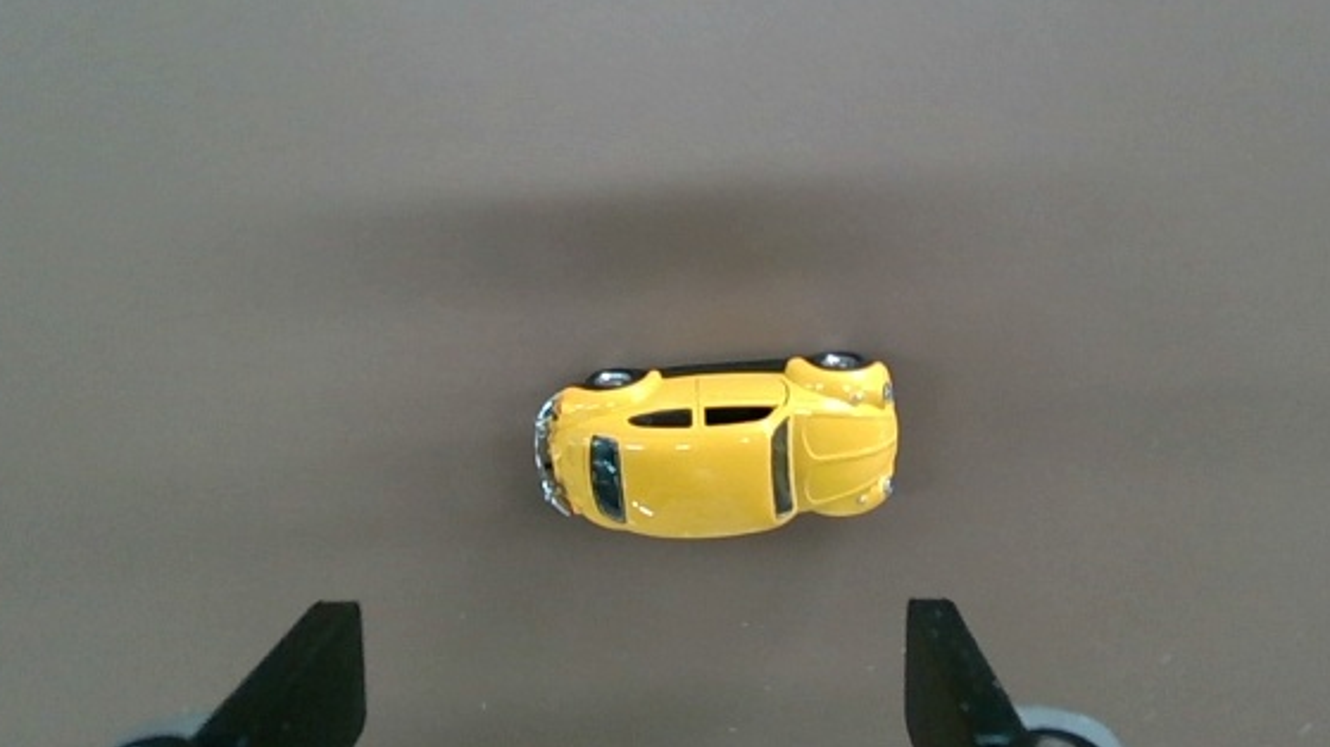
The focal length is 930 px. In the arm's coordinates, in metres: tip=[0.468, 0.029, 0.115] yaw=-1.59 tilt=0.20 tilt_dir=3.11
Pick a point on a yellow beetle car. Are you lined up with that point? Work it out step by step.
Yellow beetle car: at (695, 448)
Going straight down, the gripper lands at: (661, 353)
Error right in the picture ≈ 0.010 m
Error up in the picture ≈ -0.015 m
Picture right, in the arm's axes = (cos(yaw), sin(yaw)) = (cos(-1.59), sin(-1.59)) = (-0.019, -1.000)
Picture up, in the arm's axes = (-sin(yaw), cos(yaw)) = (1.000, -0.019)
Move = error right * picture right + error up * picture up = 0.010 * (-0.019, -1.000) + (-0.015) * (1.000, -0.019) = (-0.015, -0.010) m
New position = tip + move = (0.468, 0.029) + (-0.015, -0.010) = (0.453, 0.019) m
Distance to move = sqrt((-0.015)^2 + (-0.010)^2) = 0.018 m
Lined up (within 0.02 m)? 0.018 < 0.02, so yes
